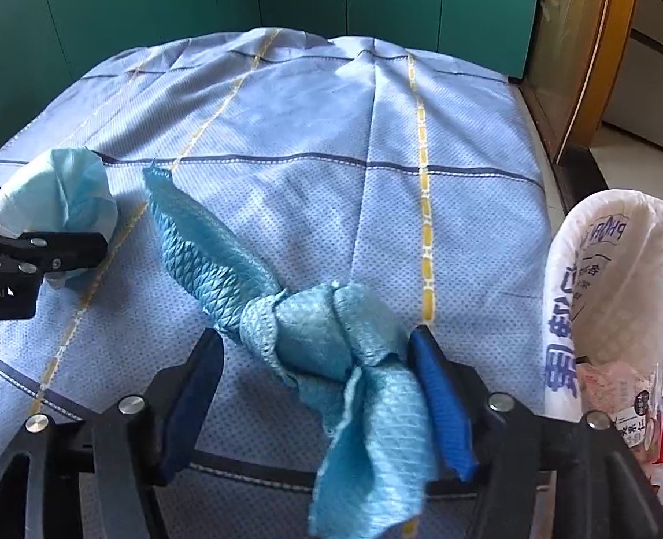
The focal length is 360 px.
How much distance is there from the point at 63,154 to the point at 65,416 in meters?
0.13

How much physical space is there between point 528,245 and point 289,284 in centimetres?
12.0

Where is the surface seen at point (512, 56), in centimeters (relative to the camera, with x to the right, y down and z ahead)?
(83.9, -94.4, 125.3)

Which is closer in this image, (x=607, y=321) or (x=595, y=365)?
(x=607, y=321)

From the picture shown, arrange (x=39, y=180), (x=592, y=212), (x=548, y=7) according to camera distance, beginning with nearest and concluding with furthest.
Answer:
(x=39, y=180) < (x=592, y=212) < (x=548, y=7)

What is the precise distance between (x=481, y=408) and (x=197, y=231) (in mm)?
112

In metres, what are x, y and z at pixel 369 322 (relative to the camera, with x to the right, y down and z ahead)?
(0.012, 0.017, 0.109)

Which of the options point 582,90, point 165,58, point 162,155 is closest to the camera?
point 162,155

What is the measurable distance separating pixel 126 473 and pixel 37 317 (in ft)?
0.47

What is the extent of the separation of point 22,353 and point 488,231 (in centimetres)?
24.6

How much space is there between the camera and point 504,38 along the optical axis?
3.917 ft

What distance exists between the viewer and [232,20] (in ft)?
3.84

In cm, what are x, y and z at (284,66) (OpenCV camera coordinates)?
(-4.4, -18.9, 29.2)

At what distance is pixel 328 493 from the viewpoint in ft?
0.28

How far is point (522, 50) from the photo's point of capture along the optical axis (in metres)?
1.21

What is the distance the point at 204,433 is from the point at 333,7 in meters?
1.70

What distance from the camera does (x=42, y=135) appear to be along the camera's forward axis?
0.861ft

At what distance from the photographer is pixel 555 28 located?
35.49 inches

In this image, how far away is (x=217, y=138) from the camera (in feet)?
0.73

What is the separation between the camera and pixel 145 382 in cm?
12.2

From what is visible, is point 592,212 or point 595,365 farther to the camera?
point 595,365

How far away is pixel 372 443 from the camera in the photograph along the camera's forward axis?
0.09 m
